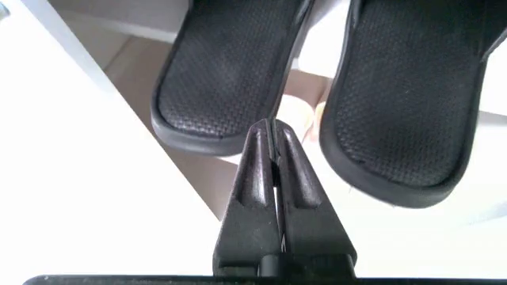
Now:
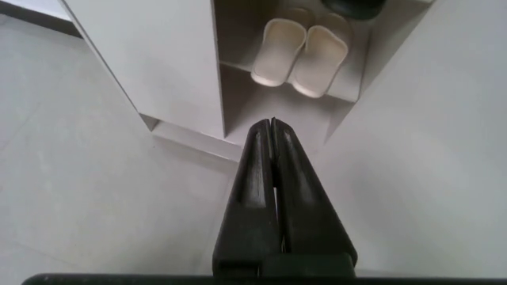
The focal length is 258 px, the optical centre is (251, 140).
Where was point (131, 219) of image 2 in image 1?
out of view
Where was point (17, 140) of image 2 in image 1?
out of view
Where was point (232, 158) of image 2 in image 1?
hidden
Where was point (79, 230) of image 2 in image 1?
out of view
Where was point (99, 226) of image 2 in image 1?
out of view
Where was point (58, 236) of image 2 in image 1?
out of view
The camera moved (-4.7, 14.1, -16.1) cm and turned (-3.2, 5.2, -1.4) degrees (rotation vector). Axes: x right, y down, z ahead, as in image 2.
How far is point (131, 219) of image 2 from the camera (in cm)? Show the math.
In image 1: out of view, so can't triangulate
Depth by eye ≈ 80.1 cm
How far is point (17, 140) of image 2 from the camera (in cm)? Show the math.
In image 1: out of view, so can't triangulate
Depth by eye ≈ 89.3 cm
